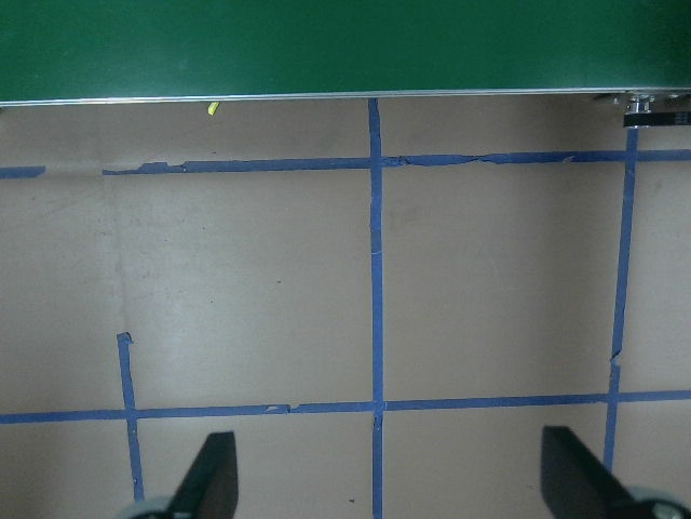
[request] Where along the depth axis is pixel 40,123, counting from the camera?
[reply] around 17.8 inches
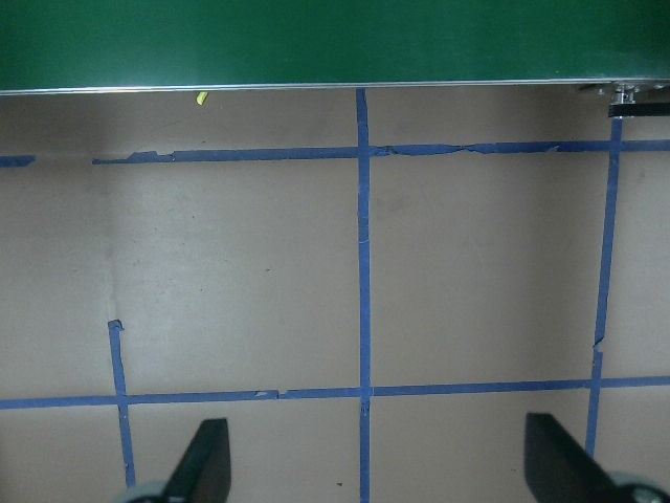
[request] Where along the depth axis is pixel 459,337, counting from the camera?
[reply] around 19.4 inches
